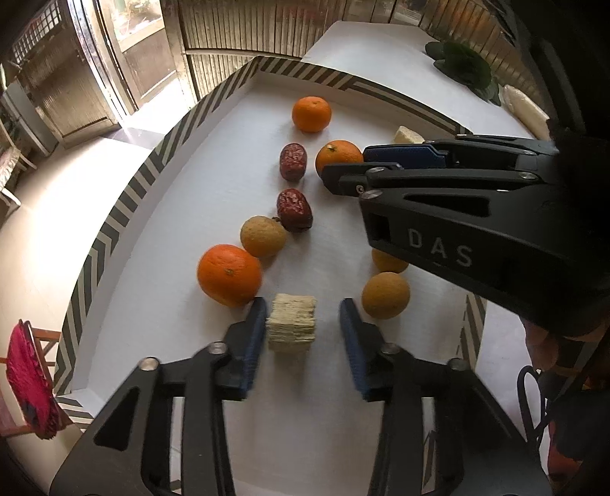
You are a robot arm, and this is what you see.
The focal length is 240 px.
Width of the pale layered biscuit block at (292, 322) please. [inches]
0.8 inches
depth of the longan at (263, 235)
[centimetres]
12.3 centimetres
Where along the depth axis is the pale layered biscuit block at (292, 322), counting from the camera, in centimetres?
10.0 centimetres
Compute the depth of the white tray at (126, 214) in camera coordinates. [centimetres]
11.6 centimetres
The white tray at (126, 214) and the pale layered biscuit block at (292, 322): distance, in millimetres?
120 millimetres
